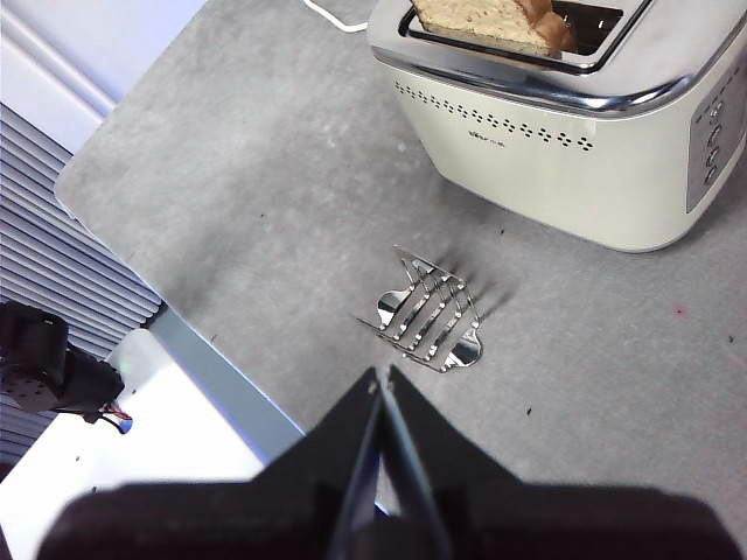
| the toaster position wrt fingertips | right 5.2 inches, up 1.4 inches, forward 8.2 inches |
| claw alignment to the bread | right 3.3 inches, up 3.9 inches |
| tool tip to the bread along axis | 9.4 inches |
